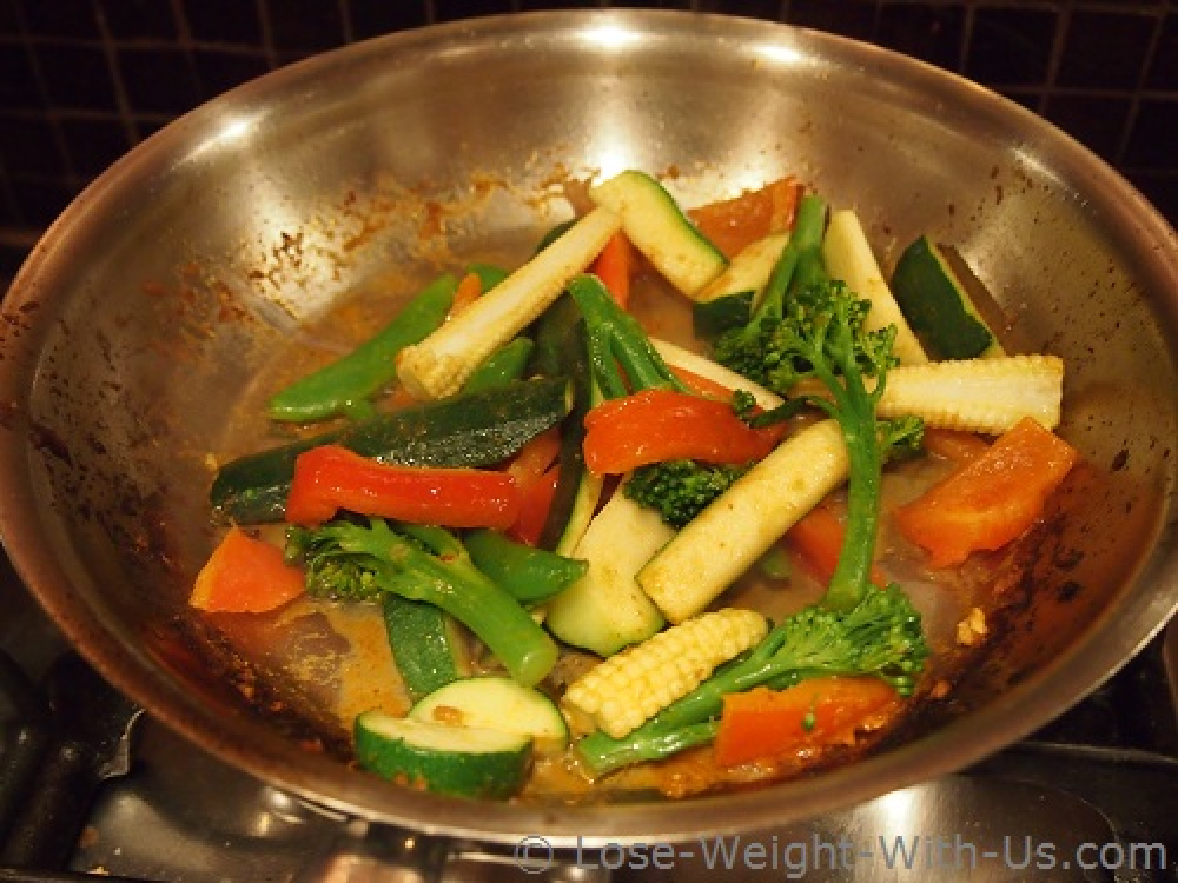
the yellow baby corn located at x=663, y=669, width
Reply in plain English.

Looks like 0.5 inches.

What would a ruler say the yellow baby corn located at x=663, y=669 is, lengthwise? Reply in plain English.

Roughly 1.7 inches at its longest.

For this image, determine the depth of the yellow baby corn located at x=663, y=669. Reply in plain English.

It's roughly 14.7 inches from the lens.

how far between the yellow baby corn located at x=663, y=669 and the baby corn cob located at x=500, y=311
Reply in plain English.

About 4.4 inches.

